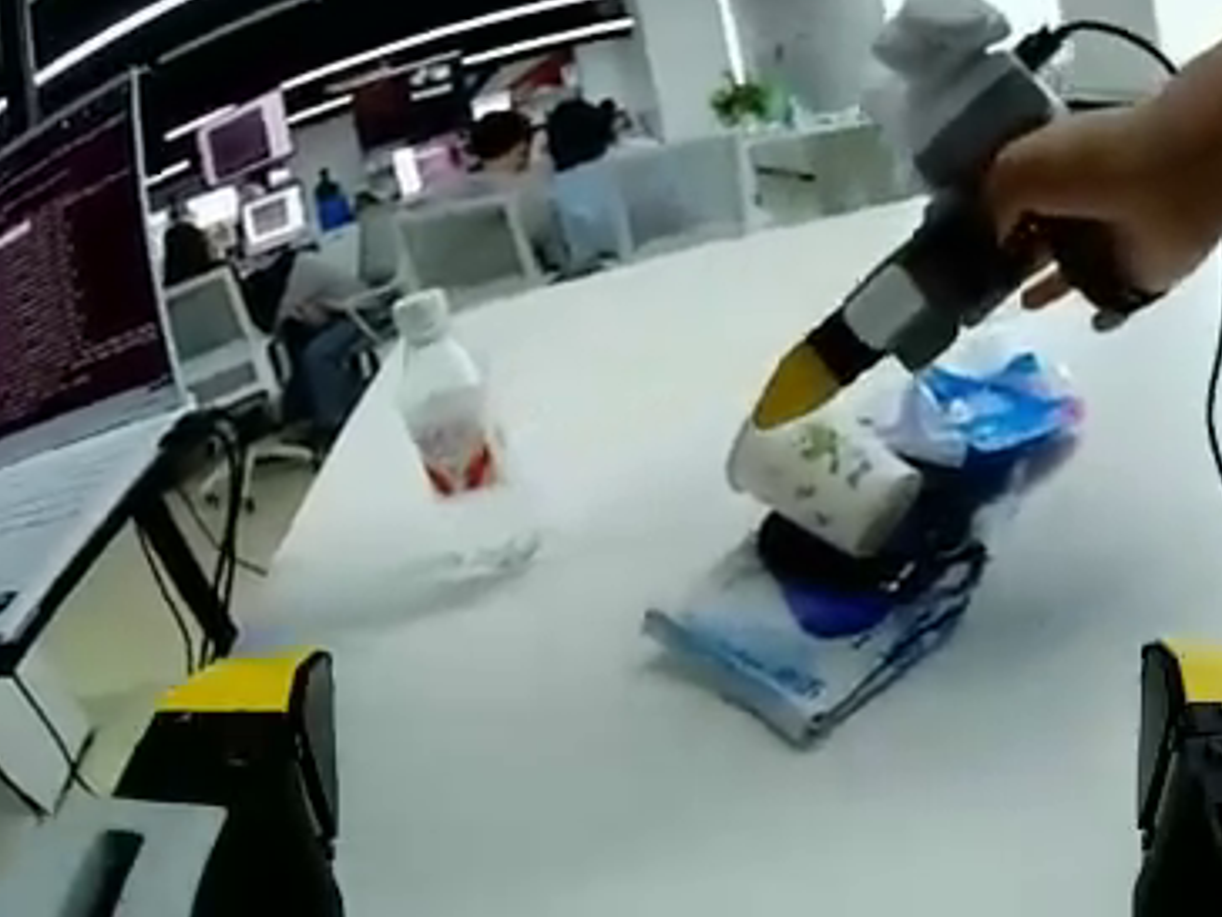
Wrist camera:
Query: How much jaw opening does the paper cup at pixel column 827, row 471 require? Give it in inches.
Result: 2.3 in
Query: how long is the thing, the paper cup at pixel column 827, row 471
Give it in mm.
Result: 92 mm
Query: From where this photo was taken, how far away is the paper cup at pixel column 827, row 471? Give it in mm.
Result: 338 mm
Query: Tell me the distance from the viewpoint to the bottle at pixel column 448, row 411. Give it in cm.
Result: 38.0 cm
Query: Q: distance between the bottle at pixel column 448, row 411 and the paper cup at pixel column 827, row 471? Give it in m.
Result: 0.210 m
